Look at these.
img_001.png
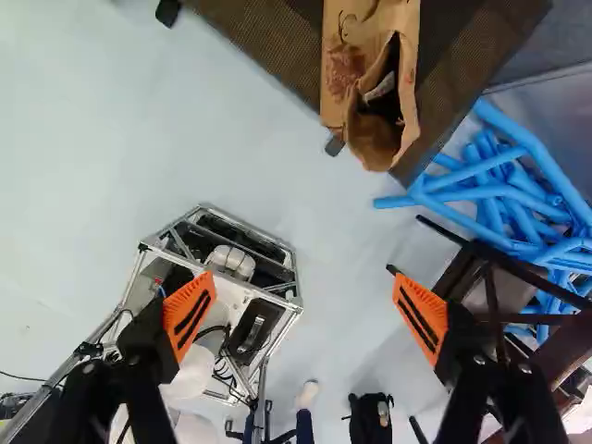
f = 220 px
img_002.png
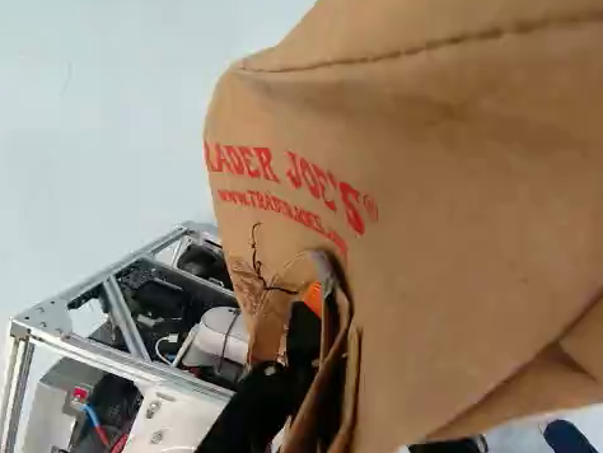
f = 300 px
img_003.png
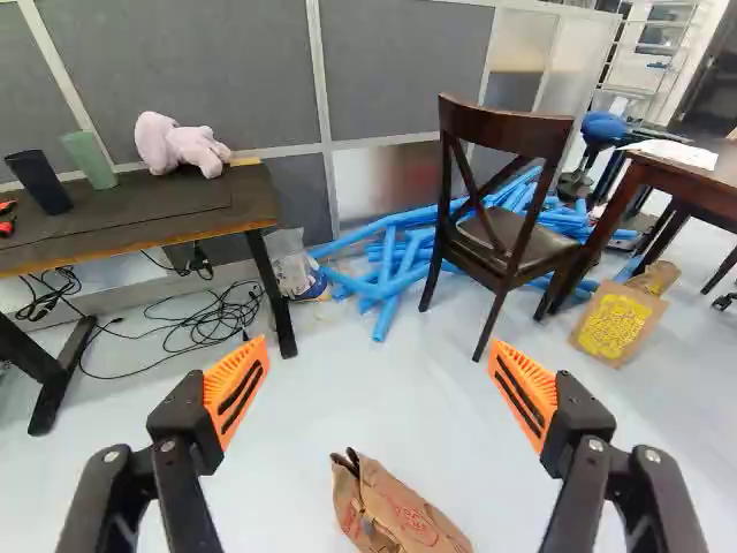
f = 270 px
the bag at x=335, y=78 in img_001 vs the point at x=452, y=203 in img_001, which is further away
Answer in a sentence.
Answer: Between the bag at x=335, y=78 in img_001 and the point at x=452, y=203 in img_001, the object deeper in the scene is the point at x=452, y=203 in img_001.
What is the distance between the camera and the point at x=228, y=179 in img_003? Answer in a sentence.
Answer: As far as I can tell, the point at x=228, y=179 in img_003 is 98.0 cm from the camera.
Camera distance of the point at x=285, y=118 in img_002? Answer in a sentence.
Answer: Seen from the camera, the point at x=285, y=118 in img_002 lies at a depth of 14.6 cm.
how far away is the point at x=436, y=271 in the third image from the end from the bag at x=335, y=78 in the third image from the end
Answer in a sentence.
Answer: The estimated distance from the point at x=436, y=271 in the third image from the end to the bag at x=335, y=78 in the third image from the end is 138.9 cm.
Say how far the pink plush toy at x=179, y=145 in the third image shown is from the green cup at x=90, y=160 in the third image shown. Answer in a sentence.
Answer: The Euclidean distance from the pink plush toy at x=179, y=145 in the third image shown to the green cup at x=90, y=160 in the third image shown measures 25.8 cm.
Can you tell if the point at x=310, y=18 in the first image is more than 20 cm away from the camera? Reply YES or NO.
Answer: YES.
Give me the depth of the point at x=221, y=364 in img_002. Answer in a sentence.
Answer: The camera is separated from the point at x=221, y=364 in img_002 by 51.2 cm.
